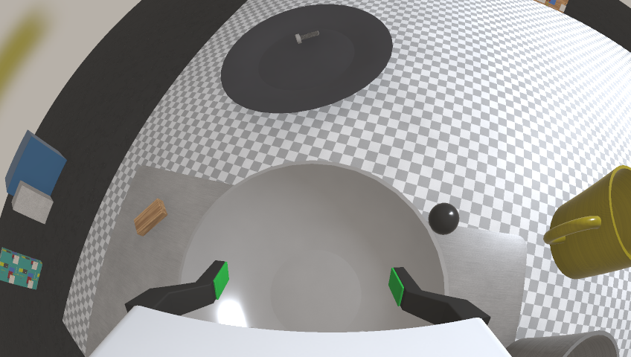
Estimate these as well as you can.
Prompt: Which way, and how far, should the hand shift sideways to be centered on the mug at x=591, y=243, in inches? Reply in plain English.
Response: The lateral move that lines the hand up with the mug at x=591, y=243 is 8.9in to the right.

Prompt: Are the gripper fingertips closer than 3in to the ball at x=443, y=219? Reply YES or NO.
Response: NO

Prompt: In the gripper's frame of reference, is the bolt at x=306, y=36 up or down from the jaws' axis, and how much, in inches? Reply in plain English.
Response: In the tool frame, the bolt at x=306, y=36's up/down displacement from the approach line is 8.6in up.

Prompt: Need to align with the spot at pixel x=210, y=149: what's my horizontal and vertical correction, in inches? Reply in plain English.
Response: The planar move that aligns the end effector with the spot at pixel x=210, y=149 is 5.0in to the left and 2.1in up.

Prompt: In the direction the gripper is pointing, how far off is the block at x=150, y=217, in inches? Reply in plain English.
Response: Only counting the approach direction, the block at x=150, y=217 is forward of the fingertip plane by 5.4in.

